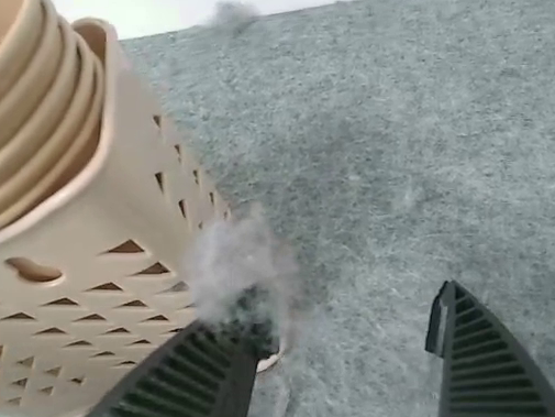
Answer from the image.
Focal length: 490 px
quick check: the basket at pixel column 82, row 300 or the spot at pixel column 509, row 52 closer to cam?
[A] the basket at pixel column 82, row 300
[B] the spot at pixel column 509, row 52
A
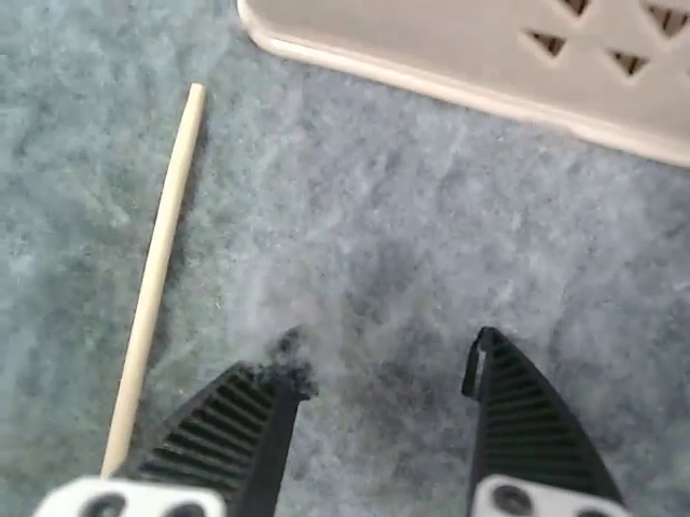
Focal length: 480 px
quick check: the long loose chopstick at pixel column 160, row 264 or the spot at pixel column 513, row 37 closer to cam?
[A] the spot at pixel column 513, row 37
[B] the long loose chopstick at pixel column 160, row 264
A
